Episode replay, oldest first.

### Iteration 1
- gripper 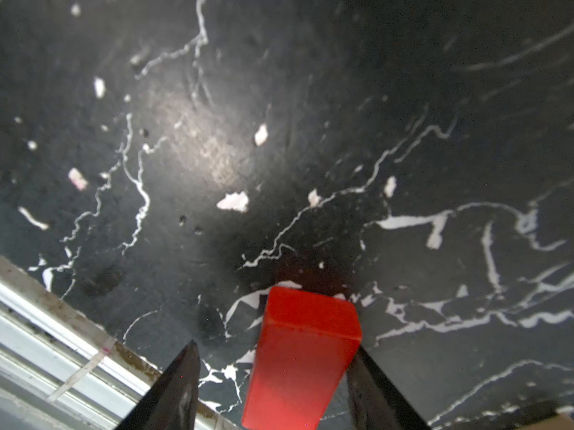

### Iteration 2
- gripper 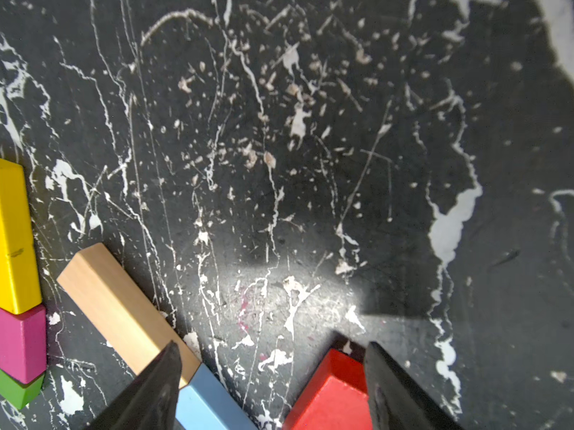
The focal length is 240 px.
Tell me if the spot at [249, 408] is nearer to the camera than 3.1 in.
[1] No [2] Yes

[1]

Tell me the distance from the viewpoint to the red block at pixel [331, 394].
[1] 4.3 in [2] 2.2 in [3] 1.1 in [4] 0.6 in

[1]

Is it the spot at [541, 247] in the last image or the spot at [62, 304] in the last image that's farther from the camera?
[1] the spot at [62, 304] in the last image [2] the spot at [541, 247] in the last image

[1]

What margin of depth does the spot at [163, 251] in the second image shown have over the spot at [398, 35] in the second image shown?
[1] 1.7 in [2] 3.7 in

[1]

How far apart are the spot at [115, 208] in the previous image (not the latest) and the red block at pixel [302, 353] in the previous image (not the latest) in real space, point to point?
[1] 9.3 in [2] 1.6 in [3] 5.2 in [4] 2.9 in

[4]

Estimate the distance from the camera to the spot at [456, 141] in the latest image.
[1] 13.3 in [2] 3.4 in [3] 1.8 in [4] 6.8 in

[2]

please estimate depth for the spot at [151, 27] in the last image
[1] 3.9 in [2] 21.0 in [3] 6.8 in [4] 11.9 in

[1]

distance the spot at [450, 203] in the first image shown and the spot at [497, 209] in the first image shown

0.5 in.

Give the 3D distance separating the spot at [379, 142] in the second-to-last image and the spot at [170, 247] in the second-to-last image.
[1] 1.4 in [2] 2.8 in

[2]

